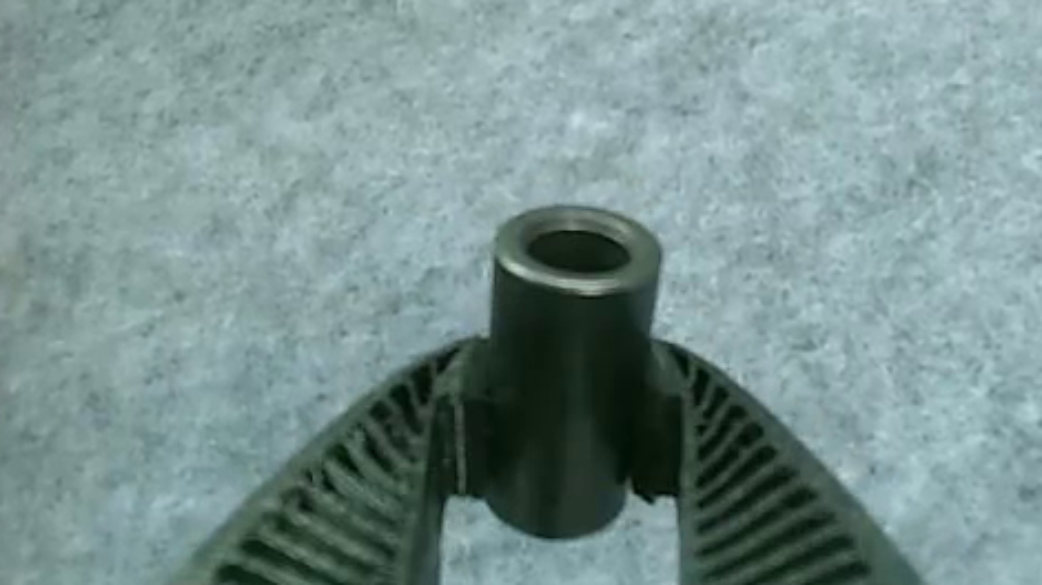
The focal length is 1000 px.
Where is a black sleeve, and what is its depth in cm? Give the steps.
Position in the image: (564, 351)
Edges: (545, 537), (575, 206)
Size in the image = √((575 - 545)² + (537 - 206)²) = 332 px
Real size ≈ 3.9 cm
Distance = focal length · real size / size in the image = 1000 · 3.9 / 332 = 11.7 cm
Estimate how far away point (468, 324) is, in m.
0.187
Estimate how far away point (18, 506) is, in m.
0.195
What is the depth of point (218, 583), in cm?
8.2
